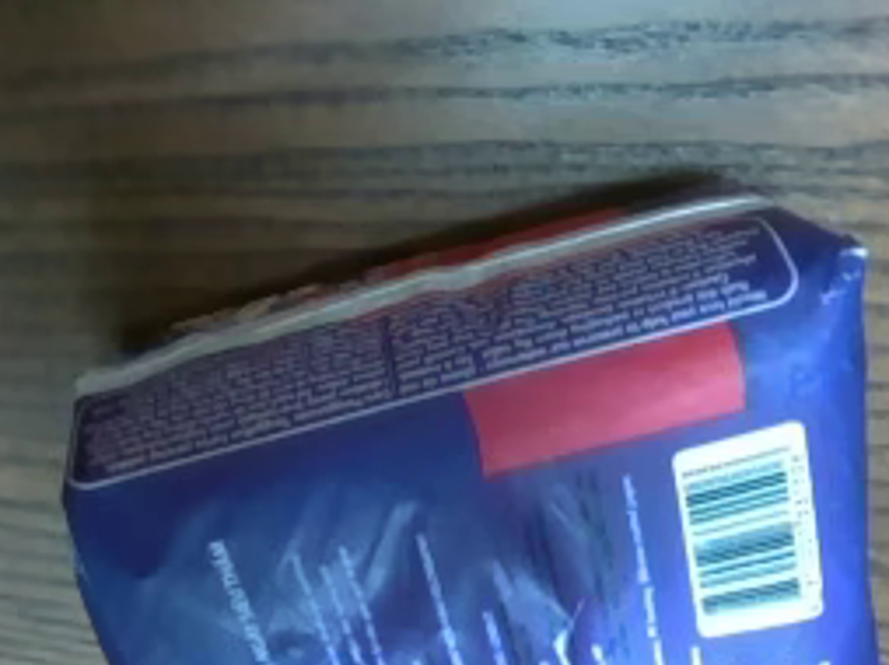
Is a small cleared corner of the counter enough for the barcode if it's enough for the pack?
yes
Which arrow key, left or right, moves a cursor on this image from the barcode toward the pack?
left
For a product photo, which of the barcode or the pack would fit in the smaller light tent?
the barcode
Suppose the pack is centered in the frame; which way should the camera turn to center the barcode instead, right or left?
right
